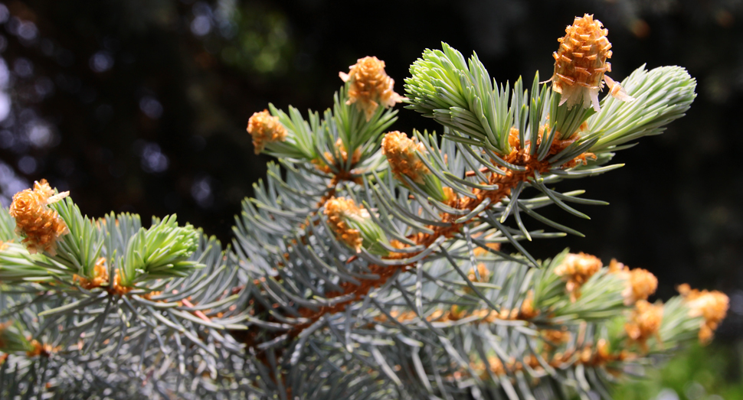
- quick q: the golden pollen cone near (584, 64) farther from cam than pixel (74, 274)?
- no
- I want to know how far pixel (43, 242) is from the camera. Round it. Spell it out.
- thirteen centimetres
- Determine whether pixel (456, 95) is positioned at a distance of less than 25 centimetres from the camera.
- yes
